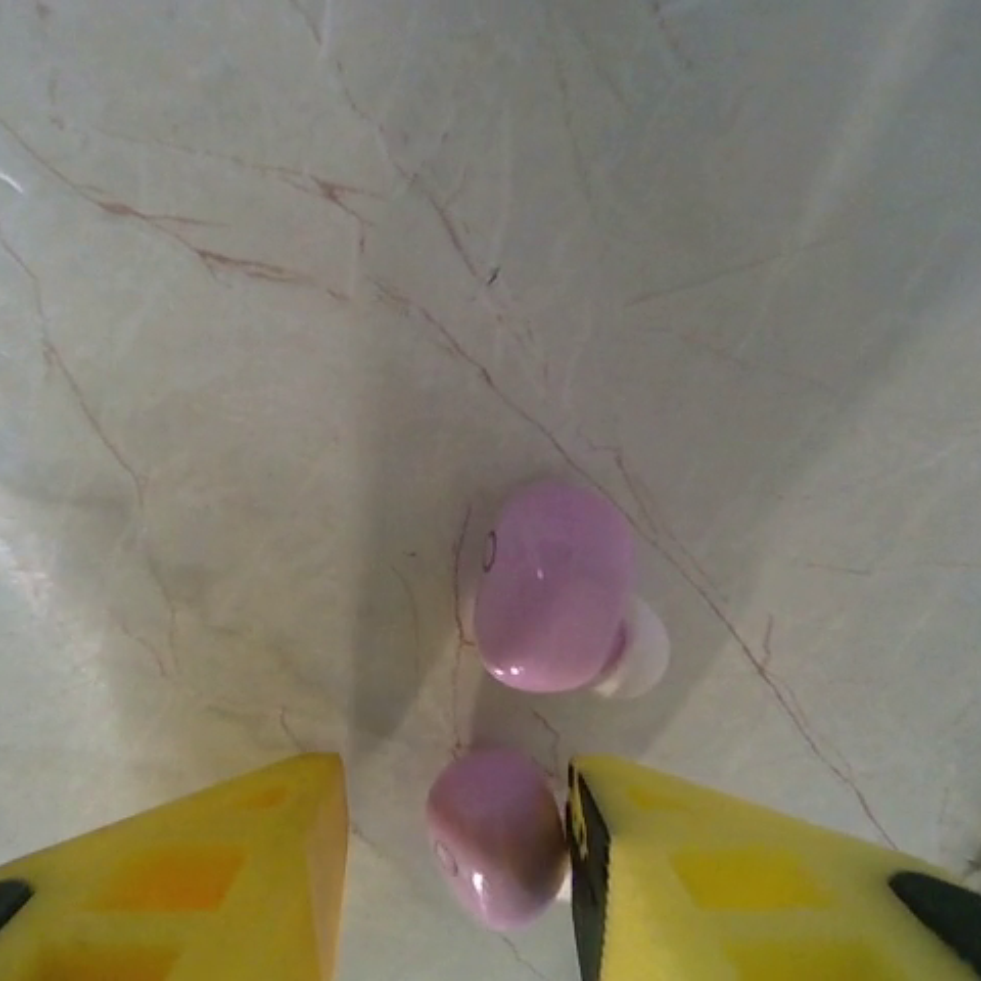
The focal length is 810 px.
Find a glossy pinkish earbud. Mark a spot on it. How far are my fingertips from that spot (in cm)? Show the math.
Where the fingertips would meet: at (457, 796), depth ≈ 9.3 cm
Glossy pinkish earbud: at (561, 618), depth ≈ 7.7 cm
Forward = object depth − fingertip depth = 7.7 − 9.3 = -1.6 cm
Right of the fingertips ≈ 1.0 cm
Down from the fingertips ≈ -2.3 cm
Total distance = √(forward² + right² + down²) = √((-1.6)² + 1.0² + (-2.3)²) = 3.0 cm
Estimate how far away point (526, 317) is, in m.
0.08
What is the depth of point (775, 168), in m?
0.08
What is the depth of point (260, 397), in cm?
7.7
